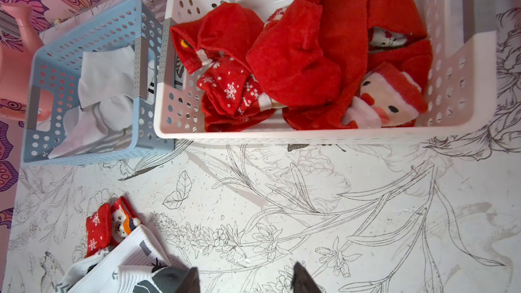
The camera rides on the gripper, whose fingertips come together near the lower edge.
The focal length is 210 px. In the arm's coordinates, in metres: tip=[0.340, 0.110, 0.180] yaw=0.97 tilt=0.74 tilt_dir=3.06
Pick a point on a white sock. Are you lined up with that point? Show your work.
White sock: at (140, 250)
Where the gripper would land if it went straight down: (305, 230)
Gap right in the picture ~ -0.250 m
Gap up in the picture ~ -0.043 m
Picture right, in the arm's axes = (cos(yaw), sin(yaw)) = (cos(0.97), sin(0.97)) = (0.565, 0.825)
Picture up, in the arm's axes = (-sin(yaw), cos(yaw)) = (-0.825, 0.565)
Move = gap right * picture right + gap up * picture up = -0.250 * (0.565, 0.825) + (-0.043) * (-0.825, 0.565) = (-0.106, -0.231) m
New position = tip + move = (0.340, 0.110) + (-0.106, -0.231) = (0.234, -0.121) m
Length of the move = sqrt((-0.106)**2 + (-0.231)**2) = 0.254 m
Lined up (within 0.02 m)? 0.254 >= 0.02, so no
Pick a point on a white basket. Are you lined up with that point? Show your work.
White basket: at (459, 17)
Where the gripper would land if it went straight down: (305, 230)
Gap right in the picture ~ 0.131 m
Gap up in the picture ~ 0.165 m
Picture right, in the arm's axes = (cos(yaw), sin(yaw)) = (cos(0.97), sin(0.97)) = (0.565, 0.825)
Picture up, in the arm's axes = (-sin(yaw), cos(yaw)) = (-0.825, 0.565)
Move = gap right * picture right + gap up * picture up = 0.131 * (0.565, 0.825) + 0.165 * (-0.825, 0.565) = (-0.062, 0.201) m
New position = tip + move = (0.340, 0.110) + (-0.062, 0.201) = (0.278, 0.311) m
Length of the move = sqrt((-0.062)**2 + 0.201**2) = 0.210 m
Lined up (within 0.02 m)? 0.210 >= 0.02, so no
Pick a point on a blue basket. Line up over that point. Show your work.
Blue basket: at (127, 25)
Where the gripper would land if it went straight down: (305, 230)
Gap right in the picture ~ -0.260 m
Gap up in the picture ~ 0.290 m
Picture right, in the arm's axes = (cos(yaw), sin(yaw)) = (cos(0.97), sin(0.97)) = (0.565, 0.825)
Picture up, in the arm's axes = (-sin(yaw), cos(yaw)) = (-0.825, 0.565)
Move = gap right * picture right + gap up * picture up = -0.260 * (0.565, 0.825) + 0.290 * (-0.825, 0.565) = (-0.386, -0.051) m
New position = tip + move = (0.340, 0.110) + (-0.386, -0.051) = (-0.046, 0.059) m
Length of the move = sqrt((-0.386)**2 + (-0.051)**2) = 0.389 m
Lined up before moving (within 0.02 m)? 0.389 >= 0.02, so no
